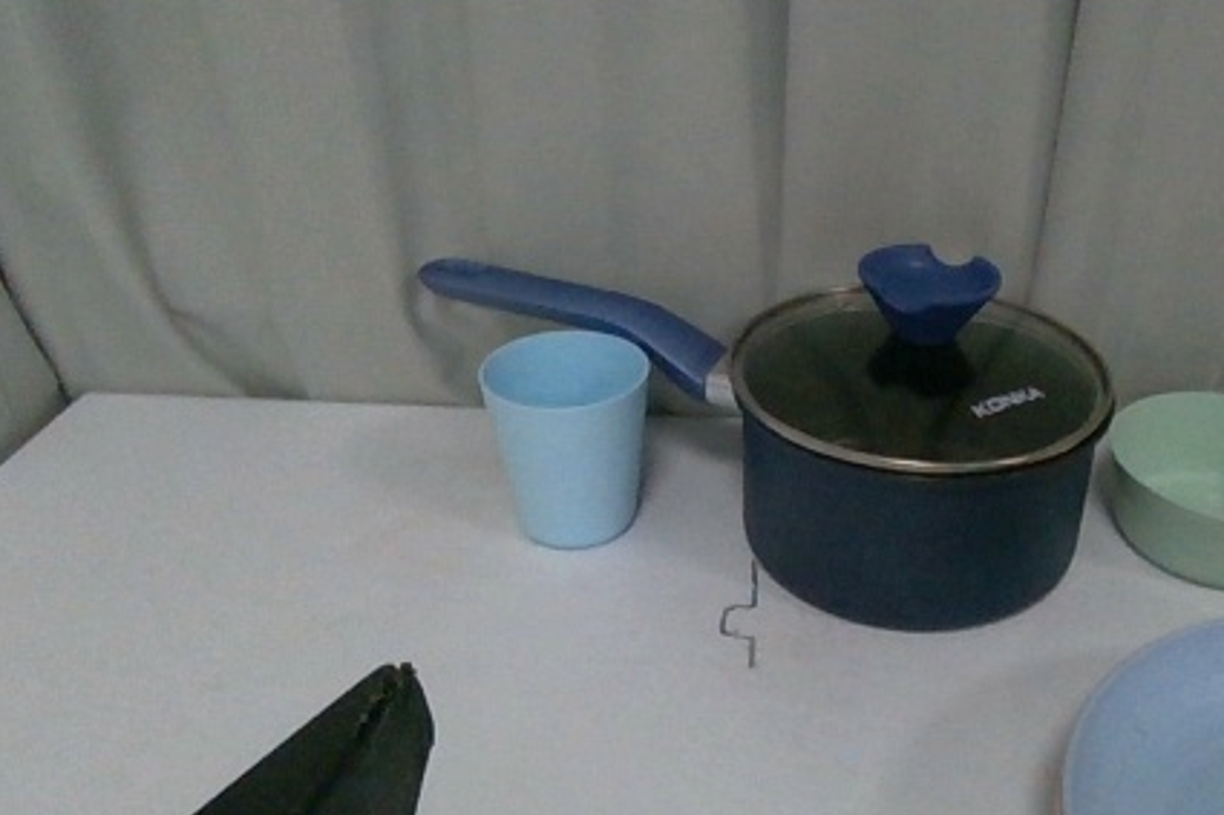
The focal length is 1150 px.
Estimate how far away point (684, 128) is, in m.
0.543
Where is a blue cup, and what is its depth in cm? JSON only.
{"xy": [554, 372], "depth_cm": 55.4}
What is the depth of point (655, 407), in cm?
66.3
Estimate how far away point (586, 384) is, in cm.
55.6
